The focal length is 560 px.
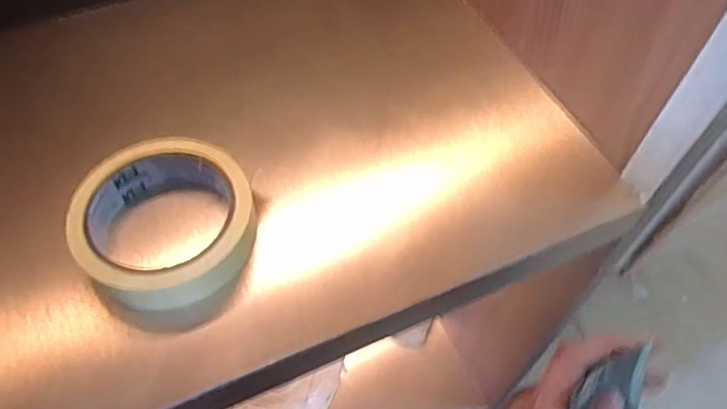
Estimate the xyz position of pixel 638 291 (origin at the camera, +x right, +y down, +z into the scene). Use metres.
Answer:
(0.876, 0.279, 1.796)

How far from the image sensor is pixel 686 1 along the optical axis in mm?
280

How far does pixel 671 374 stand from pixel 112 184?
6.028 feet

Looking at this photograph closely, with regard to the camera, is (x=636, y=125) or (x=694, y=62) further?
(x=636, y=125)

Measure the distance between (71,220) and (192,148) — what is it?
0.249 ft

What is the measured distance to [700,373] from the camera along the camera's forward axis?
5.520ft

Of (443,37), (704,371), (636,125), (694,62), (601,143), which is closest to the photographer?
(694,62)

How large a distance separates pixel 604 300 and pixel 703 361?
1.048ft

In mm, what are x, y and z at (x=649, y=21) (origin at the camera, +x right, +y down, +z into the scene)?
(154, -99, 304)

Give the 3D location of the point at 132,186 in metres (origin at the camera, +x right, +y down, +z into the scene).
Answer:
(-0.138, -0.011, 0.336)

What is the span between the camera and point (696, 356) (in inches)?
67.32

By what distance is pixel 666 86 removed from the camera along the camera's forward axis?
309mm

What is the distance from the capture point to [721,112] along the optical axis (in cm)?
28.6

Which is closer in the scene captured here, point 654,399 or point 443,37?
point 443,37

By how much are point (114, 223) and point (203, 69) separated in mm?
304

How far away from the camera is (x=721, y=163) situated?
4.194 ft

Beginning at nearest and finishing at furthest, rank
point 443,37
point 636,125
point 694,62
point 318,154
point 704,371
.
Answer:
point 694,62 < point 636,125 < point 443,37 < point 318,154 < point 704,371

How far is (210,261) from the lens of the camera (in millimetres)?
293

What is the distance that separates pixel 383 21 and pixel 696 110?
13.43 inches

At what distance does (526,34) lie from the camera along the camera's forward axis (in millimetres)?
404

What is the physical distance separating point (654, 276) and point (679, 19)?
5.633 feet

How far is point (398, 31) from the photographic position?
1.890 ft

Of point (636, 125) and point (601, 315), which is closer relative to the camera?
point (636, 125)
